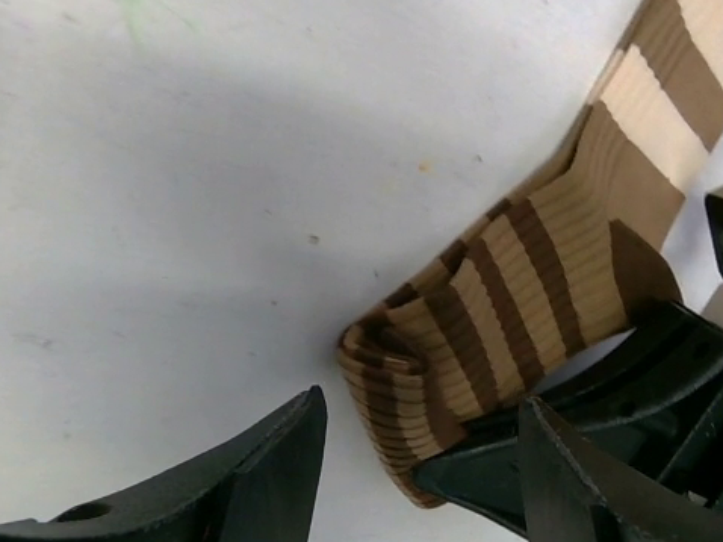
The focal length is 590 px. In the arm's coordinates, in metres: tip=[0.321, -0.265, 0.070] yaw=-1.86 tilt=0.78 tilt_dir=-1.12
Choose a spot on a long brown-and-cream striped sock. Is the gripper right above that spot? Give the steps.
Long brown-and-cream striped sock: pixel (552, 273)
Spot straight below the gripper: (319, 333)
Gap right in the picture ≈ 0.093 m
Gap up in the picture ≈ 0.009 m
Picture right, in the arm's axes = (cos(yaw), sin(yaw)) = (cos(-1.86), sin(-1.86)) = (-0.285, -0.958)
Picture up, in the arm's axes = (-sin(yaw), cos(yaw)) = (0.958, -0.285)
Move = gap right * picture right + gap up * picture up = 0.093 * (-0.285, -0.958) + 0.009 * (0.958, -0.285) = (-0.018, -0.092) m
New position = tip + move = (0.321, -0.265) + (-0.018, -0.092) = (0.303, -0.357) m
Length of the move = sqrt((-0.018)^2 + (-0.092)^2) = 0.094 m
Lined up (within 0.02 m)? 0.094 >= 0.02, so no
